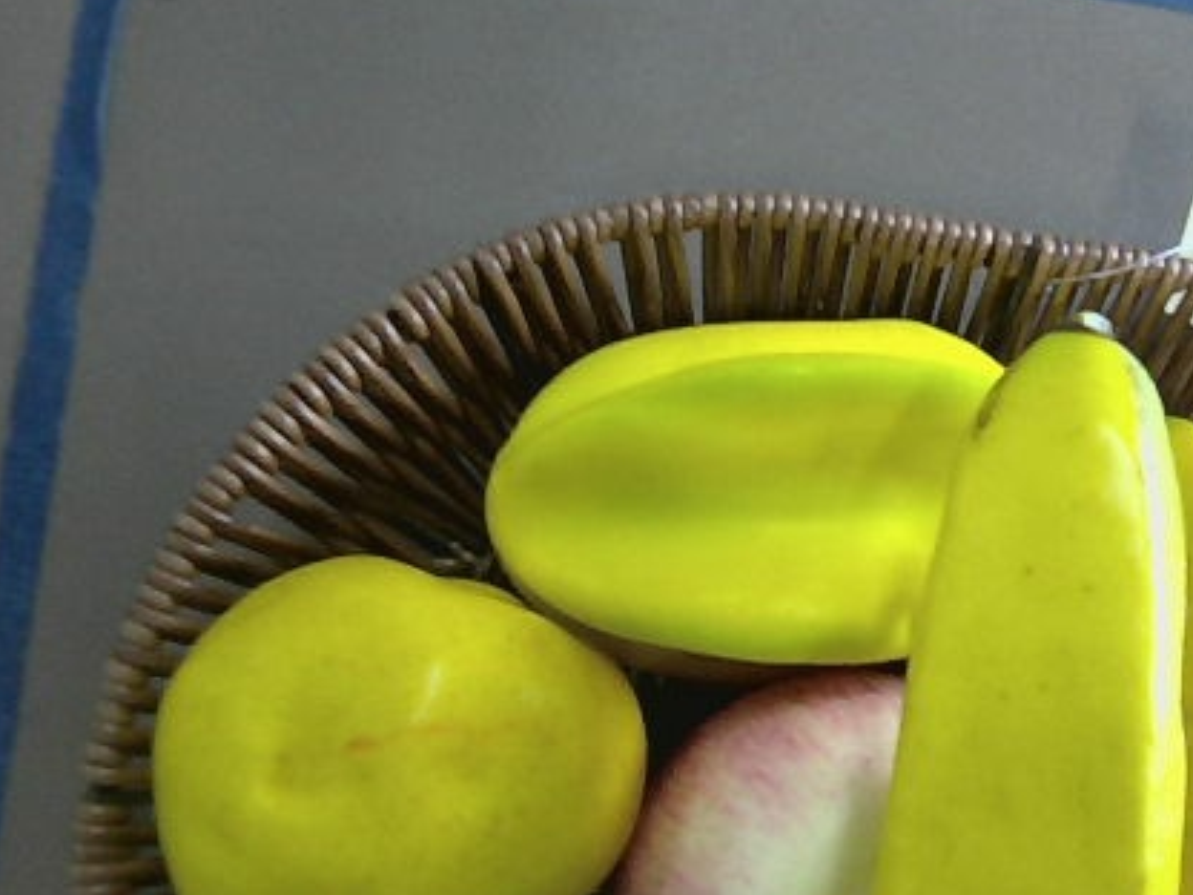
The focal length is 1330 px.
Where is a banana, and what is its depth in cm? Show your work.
Location: (1068, 847)
Edges: (899, 763), (1182, 779)
Size in the image = sqrt((1182 - 899)^2 + (779 - 763)^2) = 283 px
Physical size ≈ 3.5 cm
Depth = focal length * physical size / size in the image = 1330 * 3.5 / 283 = 16.4 cm
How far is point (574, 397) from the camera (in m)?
0.22
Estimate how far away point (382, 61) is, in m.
0.28
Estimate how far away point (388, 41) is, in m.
0.28
